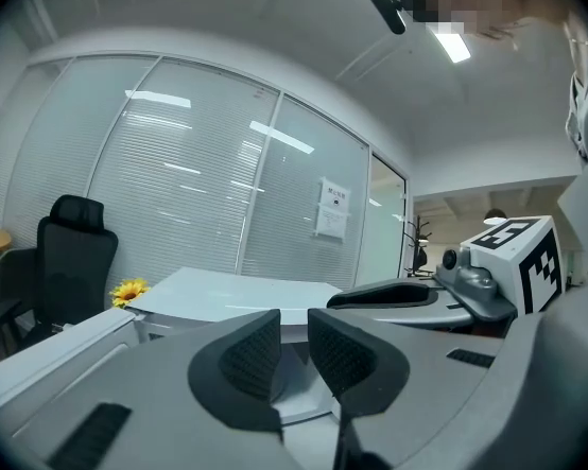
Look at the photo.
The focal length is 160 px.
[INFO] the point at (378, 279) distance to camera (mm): 1684
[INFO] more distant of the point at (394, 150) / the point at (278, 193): point at (394, 150)
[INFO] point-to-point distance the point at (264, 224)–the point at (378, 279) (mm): 1443
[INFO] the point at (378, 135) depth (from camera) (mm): 1679
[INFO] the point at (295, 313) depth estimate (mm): 241
